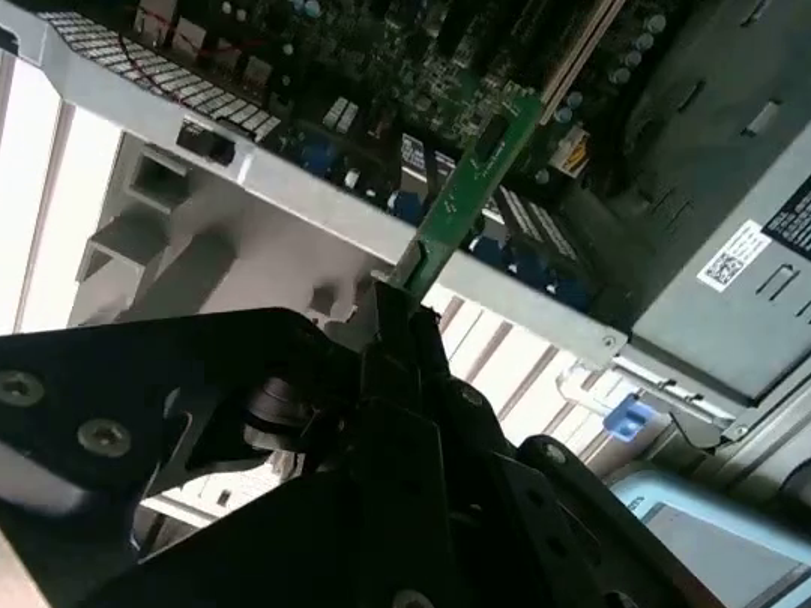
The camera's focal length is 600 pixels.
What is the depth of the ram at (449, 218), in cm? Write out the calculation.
Real size ≈ 6.2 cm
Edges: (403, 289), (533, 90)
Size in pixels = √((533 − 403)² + (289 − 90)²) = 238 px
Distance = focal length × real size ÷ size in pixels = 600 × 6.2 ÷ 238 = 15.6 cm
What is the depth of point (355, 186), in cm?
24.8
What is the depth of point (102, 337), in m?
0.09
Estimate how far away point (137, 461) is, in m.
0.07
